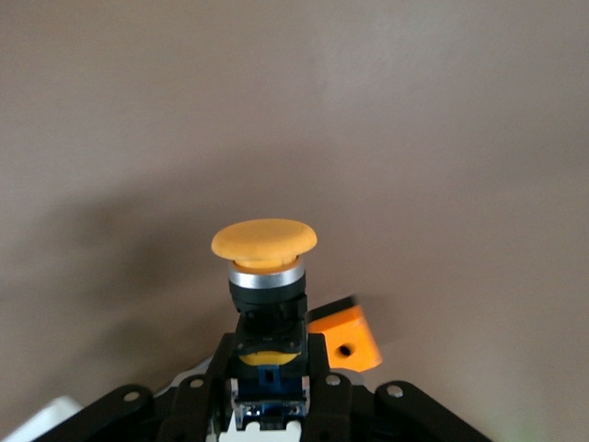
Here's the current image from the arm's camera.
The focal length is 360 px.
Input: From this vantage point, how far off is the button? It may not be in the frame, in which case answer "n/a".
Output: 13.4 cm
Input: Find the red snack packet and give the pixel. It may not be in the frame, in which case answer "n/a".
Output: n/a
